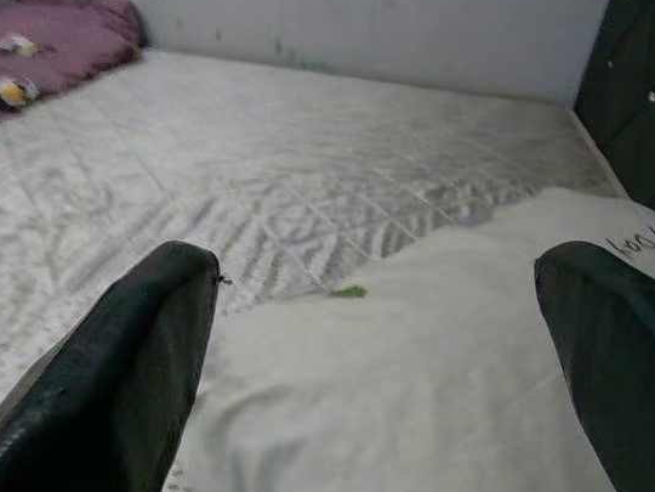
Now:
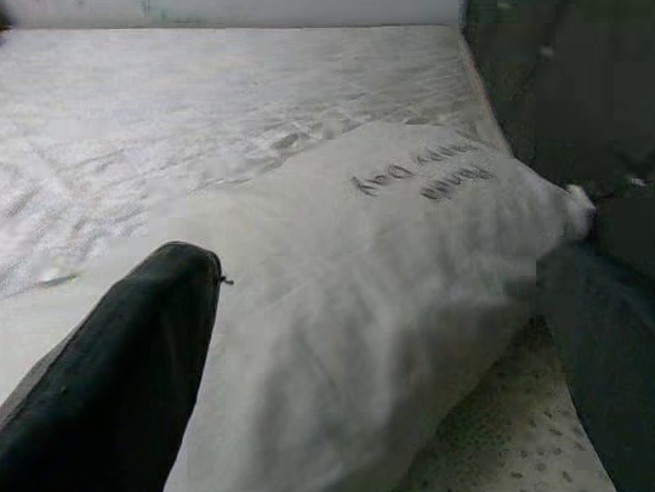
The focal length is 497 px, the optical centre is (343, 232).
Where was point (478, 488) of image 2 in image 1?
out of view
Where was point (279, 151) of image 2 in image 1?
[434, 200]
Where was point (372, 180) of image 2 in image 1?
[625, 244]
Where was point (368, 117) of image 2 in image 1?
[508, 180]
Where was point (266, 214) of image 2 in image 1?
hidden
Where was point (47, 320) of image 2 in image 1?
[375, 326]
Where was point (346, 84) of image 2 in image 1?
[478, 146]
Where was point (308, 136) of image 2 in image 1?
[455, 190]
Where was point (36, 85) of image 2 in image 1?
[186, 103]
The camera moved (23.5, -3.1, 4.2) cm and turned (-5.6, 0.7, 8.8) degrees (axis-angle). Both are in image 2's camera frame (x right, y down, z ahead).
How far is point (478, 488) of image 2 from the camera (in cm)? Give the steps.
Same point in image 1: out of view, so can't triangulate
Estimated depth ≈ 39.3 cm
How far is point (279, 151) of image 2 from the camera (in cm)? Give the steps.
Same point in image 1: (434, 200)
Lens distortion: small
With the camera's turn undone = (434, 200) rotated by (5.6, -0.7, -8.8) degrees = (419, 138)
Parallax in x = 419 − 279 = 140 px
Pixels from centre = 419 − 343 = 76 px
Depth = (focal length × move right − pixels from centre × move ahead) / parallax = (497 × 23.5 − 76 × 4.2) / 140 = (11679.5 − 319.2) / 140 = 11360.3 / 140 = 81.1 cm
